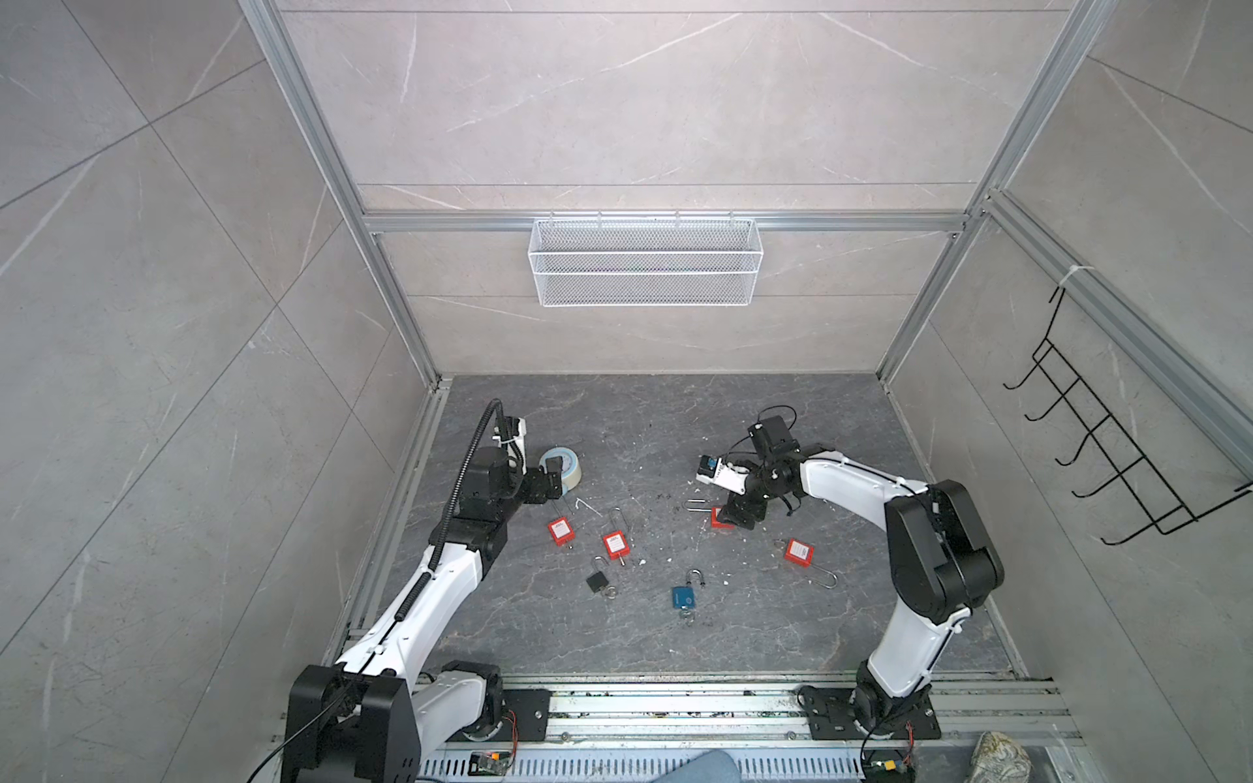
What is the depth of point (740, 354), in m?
1.230
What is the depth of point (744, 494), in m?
0.859
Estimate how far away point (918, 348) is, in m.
1.174
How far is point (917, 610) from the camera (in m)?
0.516
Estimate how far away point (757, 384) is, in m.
1.222
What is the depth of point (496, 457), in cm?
64.7
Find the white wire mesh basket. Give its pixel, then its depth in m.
(722, 261), 0.919 m
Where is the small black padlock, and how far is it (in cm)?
(598, 581), 89.3 cm
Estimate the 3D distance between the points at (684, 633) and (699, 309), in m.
0.693
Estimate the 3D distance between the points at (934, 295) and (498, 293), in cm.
97.8
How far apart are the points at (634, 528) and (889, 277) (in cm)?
78.7
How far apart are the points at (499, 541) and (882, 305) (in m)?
0.998
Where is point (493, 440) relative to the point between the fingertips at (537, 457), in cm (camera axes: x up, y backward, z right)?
3.7, 12.2, -4.2
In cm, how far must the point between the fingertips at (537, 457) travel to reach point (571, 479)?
14.7
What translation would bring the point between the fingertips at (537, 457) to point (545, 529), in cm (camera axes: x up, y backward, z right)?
-15.3, -9.9, -0.5
